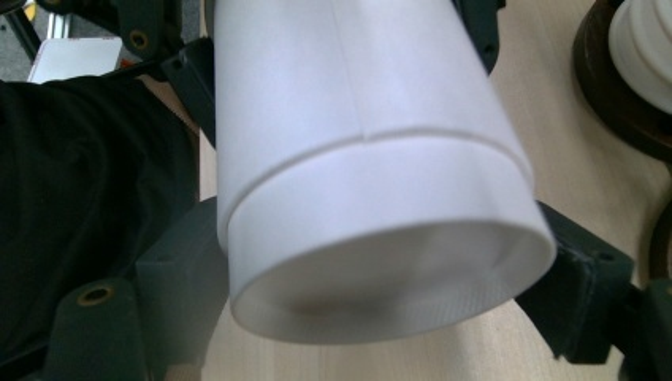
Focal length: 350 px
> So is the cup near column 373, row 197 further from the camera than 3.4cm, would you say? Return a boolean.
true
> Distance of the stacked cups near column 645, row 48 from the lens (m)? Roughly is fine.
It's roughly 0.13m from the lens.
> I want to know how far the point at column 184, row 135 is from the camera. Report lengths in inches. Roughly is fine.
Roughly 10in.
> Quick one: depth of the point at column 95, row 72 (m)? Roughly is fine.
That's 0.75m.
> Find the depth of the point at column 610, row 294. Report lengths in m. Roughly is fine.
Around 0.06m.
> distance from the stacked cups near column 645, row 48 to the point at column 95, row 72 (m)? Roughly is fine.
Approximately 0.92m.
